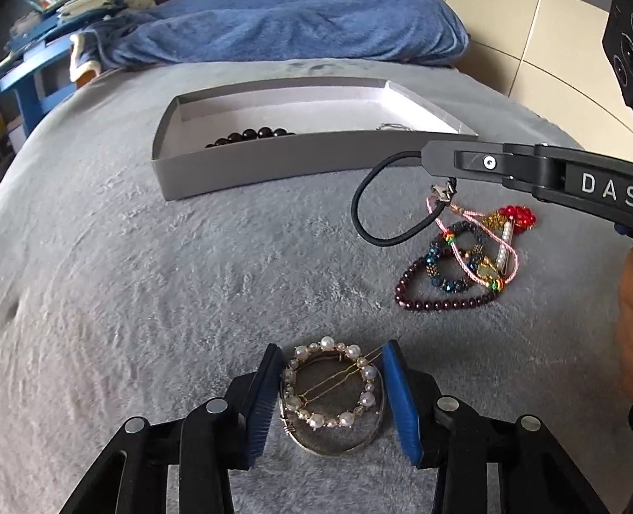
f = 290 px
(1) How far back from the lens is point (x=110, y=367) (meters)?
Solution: It's about 0.108 m away.
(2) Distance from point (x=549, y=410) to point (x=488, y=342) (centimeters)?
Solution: Somewhere around 5.5 cm.
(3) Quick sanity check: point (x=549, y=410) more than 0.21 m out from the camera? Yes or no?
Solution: no
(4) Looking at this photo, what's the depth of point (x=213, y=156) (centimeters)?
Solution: It's roughly 17.7 cm from the lens.
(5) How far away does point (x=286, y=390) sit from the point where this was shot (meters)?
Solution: The depth is 0.106 m.
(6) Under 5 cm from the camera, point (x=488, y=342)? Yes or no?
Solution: no
